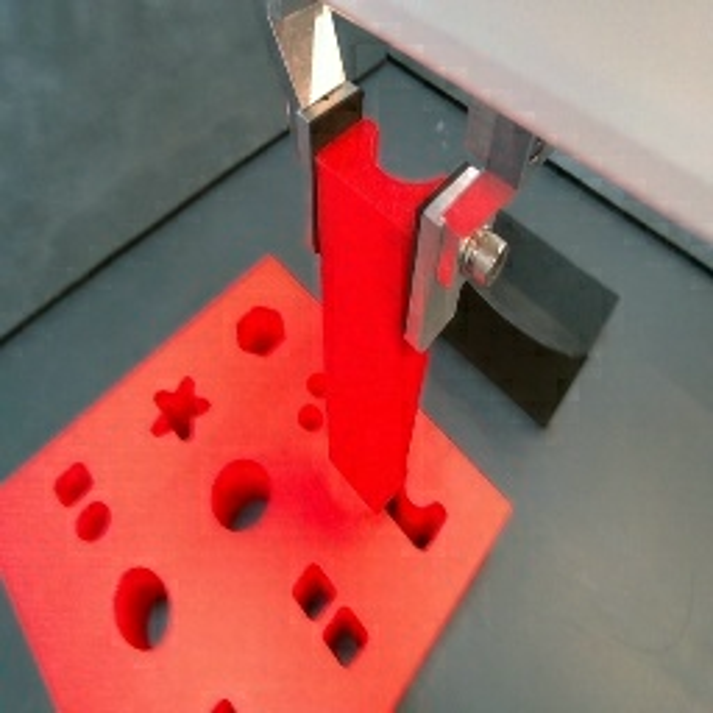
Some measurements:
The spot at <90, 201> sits 394 mm from the camera.
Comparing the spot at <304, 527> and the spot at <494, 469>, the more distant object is the spot at <494, 469>.
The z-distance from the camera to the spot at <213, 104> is 452 mm.
